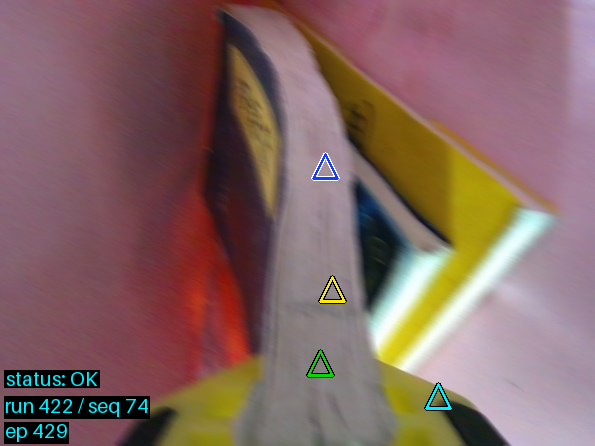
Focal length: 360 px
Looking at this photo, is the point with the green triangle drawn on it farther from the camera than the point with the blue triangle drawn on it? No
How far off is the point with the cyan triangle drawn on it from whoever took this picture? 0.065m
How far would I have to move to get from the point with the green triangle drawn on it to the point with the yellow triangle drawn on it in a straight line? 0.014m
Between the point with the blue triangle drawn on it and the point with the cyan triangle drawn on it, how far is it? 0.052m
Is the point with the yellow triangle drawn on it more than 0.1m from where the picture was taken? No
